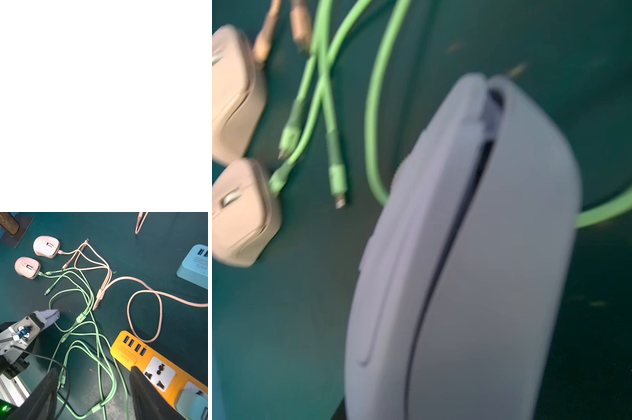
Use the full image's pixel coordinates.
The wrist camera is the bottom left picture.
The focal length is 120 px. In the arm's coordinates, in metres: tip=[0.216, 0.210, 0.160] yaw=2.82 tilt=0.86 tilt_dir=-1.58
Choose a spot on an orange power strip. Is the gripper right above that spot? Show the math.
Orange power strip: at (157, 370)
Spot straight below the gripper: (117, 364)
Offset right in the image ≈ 0.065 m
Offset up in the image ≈ -0.005 m
Image right, in the arm's axes = (cos(yaw), sin(yaw)) = (cos(2.82), sin(2.82)) = (-0.949, 0.316)
Image up, in the arm's axes = (-sin(yaw), cos(yaw)) = (-0.316, -0.949)
Move = offset right * image right + offset up * image up = 0.065 * (-0.949, 0.316) + (-0.005) * (-0.316, -0.949) = (-0.060, 0.025) m
Goal = tip + move = (0.216, 0.210) + (-0.060, 0.025) = (0.156, 0.235) m
Length of the move = sqrt((-0.060)^2 + 0.025^2) = 0.065 m
Lined up (within 0.02 m)? 0.065 >= 0.02, so no
